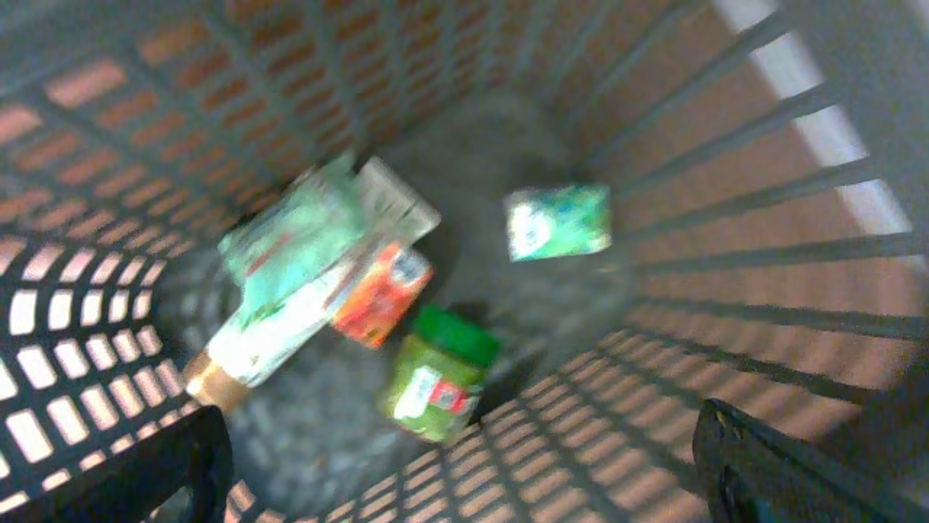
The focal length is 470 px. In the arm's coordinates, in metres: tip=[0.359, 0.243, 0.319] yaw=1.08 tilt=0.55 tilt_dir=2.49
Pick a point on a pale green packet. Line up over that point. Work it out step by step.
Pale green packet: at (556, 217)
Spot straight below the gripper: (428, 337)
Gap right in the image ~ 0.099 m
Gap up in the image ~ 0.093 m
Image right, in the arm's axes = (cos(yaw), sin(yaw)) = (cos(1.08), sin(1.08)) = (0.471, 0.882)
Image up, in the arm's axes = (-sin(yaw), cos(yaw)) = (-0.882, 0.471)
Move = gap right * image right + gap up * image up = 0.099 * (0.471, 0.882) + 0.093 * (-0.882, 0.471) = (-0.035, 0.131) m
Target = tip + move = (0.359, 0.243) + (-0.035, 0.131) = (0.324, 0.374) m
Length of the move = sqrt((-0.035)**2 + 0.131**2) = 0.136 m
Lined up to begin with (within 0.02 m)? 0.136 >= 0.02, so no
